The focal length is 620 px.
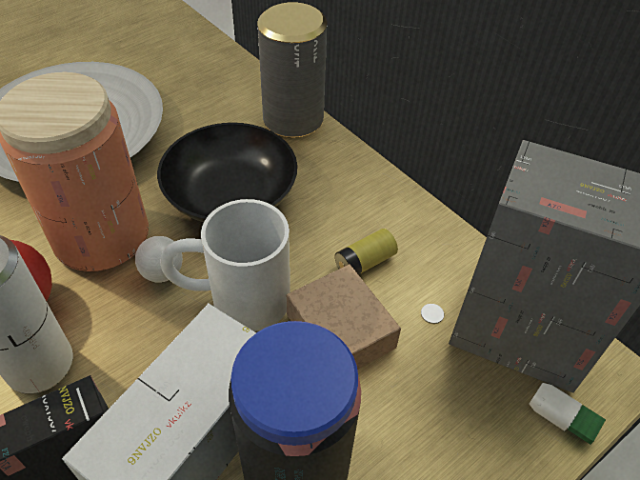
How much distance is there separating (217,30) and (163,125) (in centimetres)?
18.9

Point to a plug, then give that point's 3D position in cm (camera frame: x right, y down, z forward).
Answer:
(567, 412), at (17.8, 12.5, 45.7)

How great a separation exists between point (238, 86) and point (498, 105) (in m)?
0.424

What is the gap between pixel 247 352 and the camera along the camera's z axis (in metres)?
0.342

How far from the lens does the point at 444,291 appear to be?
1.776 ft

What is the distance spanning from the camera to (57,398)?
38.9cm

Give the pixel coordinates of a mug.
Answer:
(240, 242)

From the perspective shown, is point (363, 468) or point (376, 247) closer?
point (363, 468)

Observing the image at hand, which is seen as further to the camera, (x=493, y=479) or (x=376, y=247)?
(x=376, y=247)

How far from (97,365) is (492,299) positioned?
30.6 cm

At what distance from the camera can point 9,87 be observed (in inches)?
26.51

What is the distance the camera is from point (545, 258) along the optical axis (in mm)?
396

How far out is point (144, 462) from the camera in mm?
364

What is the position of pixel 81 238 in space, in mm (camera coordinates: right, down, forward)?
(-195, -1, 504)

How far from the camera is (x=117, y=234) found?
20.43 inches

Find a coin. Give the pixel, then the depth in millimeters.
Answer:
[432,313], 524 millimeters

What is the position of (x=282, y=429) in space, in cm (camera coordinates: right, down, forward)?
(-1.9, 9.5, 31.5)

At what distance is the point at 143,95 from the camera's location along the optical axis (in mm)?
677

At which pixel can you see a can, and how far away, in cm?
[292, 68], 59.2 cm

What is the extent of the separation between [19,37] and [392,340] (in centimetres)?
61.8
